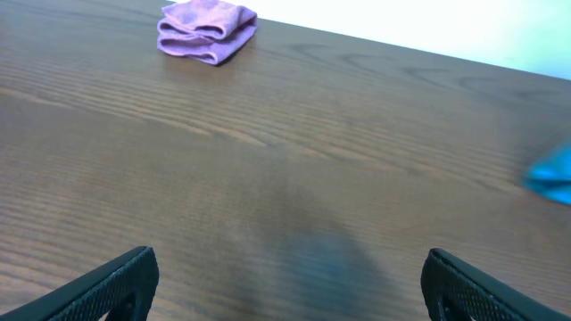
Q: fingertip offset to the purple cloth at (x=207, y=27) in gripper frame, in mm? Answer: Left: 113 mm, then up: 63 mm, then forward: 373 mm
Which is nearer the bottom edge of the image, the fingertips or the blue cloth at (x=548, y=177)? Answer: The fingertips
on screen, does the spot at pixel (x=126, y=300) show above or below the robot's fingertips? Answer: Below
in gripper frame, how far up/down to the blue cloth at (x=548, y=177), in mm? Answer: Down: 91 mm
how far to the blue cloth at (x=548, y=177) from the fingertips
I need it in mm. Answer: 383 mm
